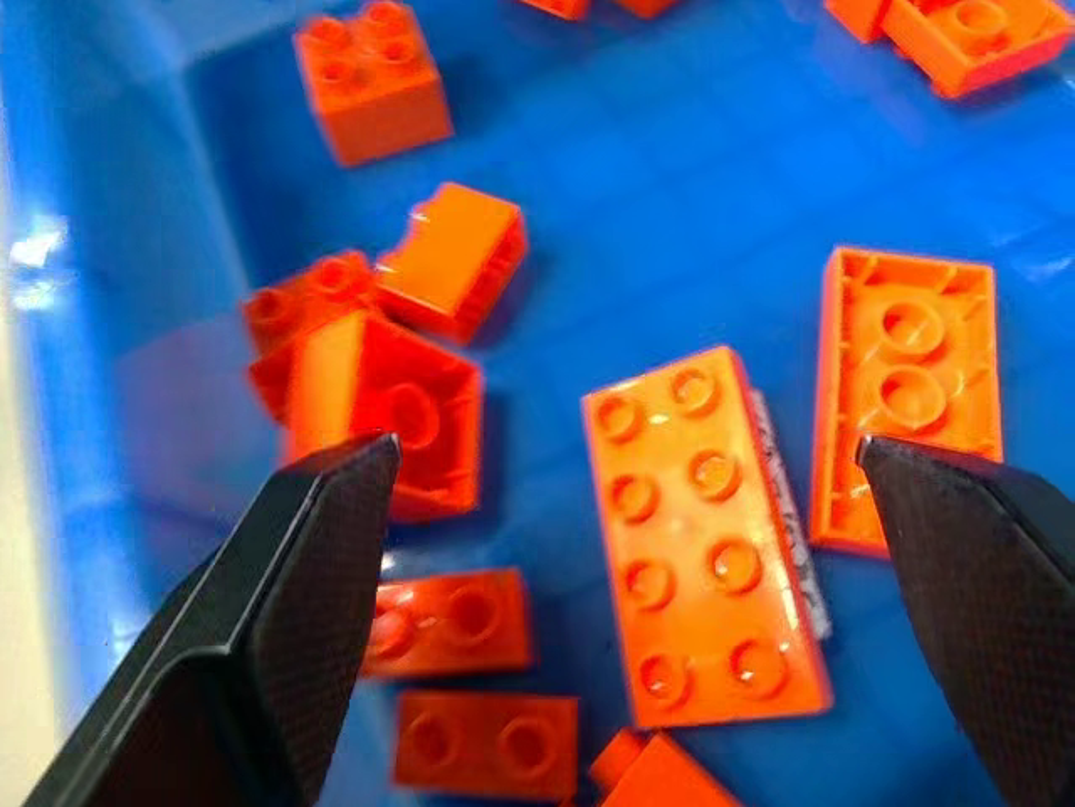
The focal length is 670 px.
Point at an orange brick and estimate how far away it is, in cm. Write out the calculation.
Pixel: (718, 643)
Endpoints: (644, 375), (736, 721)
Apparent size = √((736 − 644)² + (721 − 375)²) = 358 px
True size ≈ 6.2 cm
Distance from the camera = focal length × true size ÷ apparent size = 670 × 6.2 ÷ 358 = 11.6 cm
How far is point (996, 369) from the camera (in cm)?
13.7
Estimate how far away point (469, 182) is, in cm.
17.1
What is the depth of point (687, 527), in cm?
11.6
